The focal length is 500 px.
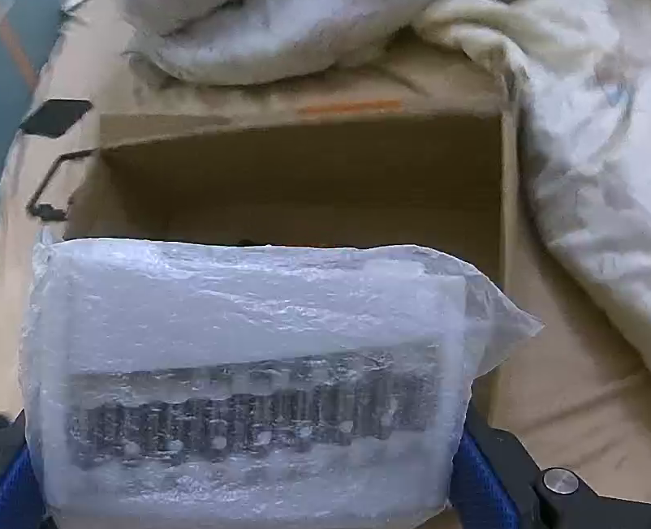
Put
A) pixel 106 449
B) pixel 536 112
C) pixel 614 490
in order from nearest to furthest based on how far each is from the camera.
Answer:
1. pixel 106 449
2. pixel 614 490
3. pixel 536 112

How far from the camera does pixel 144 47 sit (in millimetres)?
530

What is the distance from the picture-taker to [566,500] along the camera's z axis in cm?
7.5

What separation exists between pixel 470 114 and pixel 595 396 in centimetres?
19.3

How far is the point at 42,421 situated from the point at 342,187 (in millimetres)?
293

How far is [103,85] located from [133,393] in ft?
1.994

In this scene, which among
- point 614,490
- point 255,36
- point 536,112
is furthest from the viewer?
point 255,36

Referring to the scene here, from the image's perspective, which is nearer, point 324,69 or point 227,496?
point 227,496

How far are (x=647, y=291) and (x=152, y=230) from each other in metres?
0.372

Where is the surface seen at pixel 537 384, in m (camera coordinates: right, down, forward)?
(0.139, 0.078, 0.296)

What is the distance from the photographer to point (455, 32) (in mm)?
422

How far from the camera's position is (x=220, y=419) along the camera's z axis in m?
0.086

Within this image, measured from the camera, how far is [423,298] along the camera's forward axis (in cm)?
9.3

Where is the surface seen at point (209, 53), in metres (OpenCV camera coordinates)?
(-0.122, -0.228, 0.495)

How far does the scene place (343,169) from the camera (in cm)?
33.1

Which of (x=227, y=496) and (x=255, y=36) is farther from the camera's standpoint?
(x=255, y=36)

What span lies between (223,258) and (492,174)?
26.2 cm

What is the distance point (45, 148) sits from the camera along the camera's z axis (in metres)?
0.518

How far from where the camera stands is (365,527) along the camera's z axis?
9.3 centimetres

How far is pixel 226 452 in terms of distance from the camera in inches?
3.39

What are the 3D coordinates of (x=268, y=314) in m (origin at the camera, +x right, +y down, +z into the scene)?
(-0.010, 0.009, 0.088)

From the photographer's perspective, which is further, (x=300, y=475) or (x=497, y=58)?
(x=497, y=58)

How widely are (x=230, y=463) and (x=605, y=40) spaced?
0.437 metres
